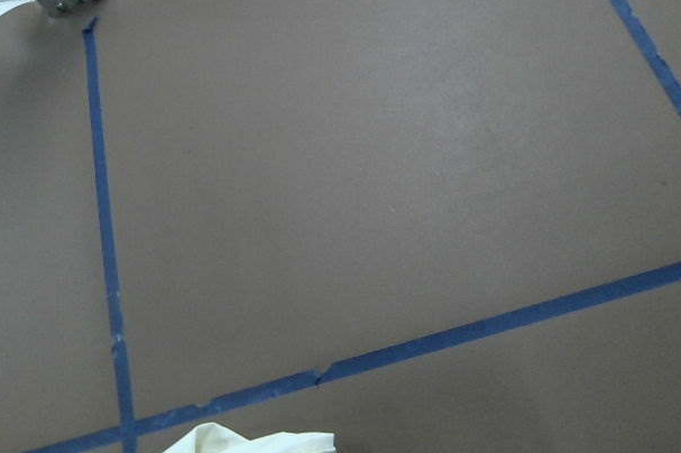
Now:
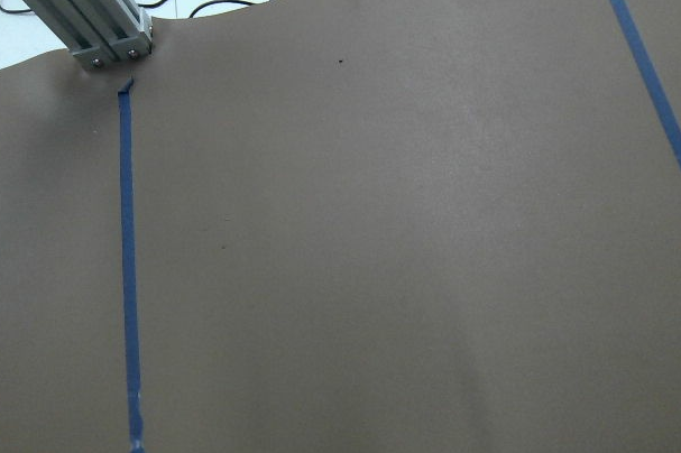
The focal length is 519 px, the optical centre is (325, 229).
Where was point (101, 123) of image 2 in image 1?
[68, 61]
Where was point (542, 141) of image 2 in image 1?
[485, 14]
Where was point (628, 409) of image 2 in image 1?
[589, 238]
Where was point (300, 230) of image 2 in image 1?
[261, 125]
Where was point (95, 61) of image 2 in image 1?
[59, 4]
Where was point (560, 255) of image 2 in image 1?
[511, 110]
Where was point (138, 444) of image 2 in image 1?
[119, 338]
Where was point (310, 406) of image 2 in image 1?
[281, 280]
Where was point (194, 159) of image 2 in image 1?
[157, 79]
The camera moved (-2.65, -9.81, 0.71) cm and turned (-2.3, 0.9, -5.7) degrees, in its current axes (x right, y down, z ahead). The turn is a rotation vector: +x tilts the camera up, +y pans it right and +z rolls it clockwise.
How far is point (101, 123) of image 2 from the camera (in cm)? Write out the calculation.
Same point in image 1: (68, 61)
Lens distortion: small
Corrected for the turn = (68, 61) rotated by (2.3, -0.9, 5.7) degrees = (73, 10)
Parallax in y = 10 - 123 = -113 px
Pixels from centre = 10 - 229 = -219 px
Depth = (focal length * move down - pixels from centre * move ahead) / parallax = (519 * (-9.81) - (-219) * 0.71) / (-113) = (-5091.39 - (-155.49)) / (-113) = -4935.9 / (-113) = 43.7 cm
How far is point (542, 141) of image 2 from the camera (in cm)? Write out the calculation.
Same point in image 1: (485, 14)
Lens distortion: small
Corrected for the turn = (485, 14) rotated by (2.3, -0.9, 5.7) degrees = (501, 7)
Parallax in y = 7 - 141 = -134 px
Pixels from centre = 7 - 229 = -222 px
Depth = (focal length * move down - pixels from centre * move ahead) / parallax = (519 * (-9.81) - (-222) * 0.71) / (-134) = (-5091.39 - (-157.62)) / (-134) = -4933.77 / (-134) = 36.8 cm
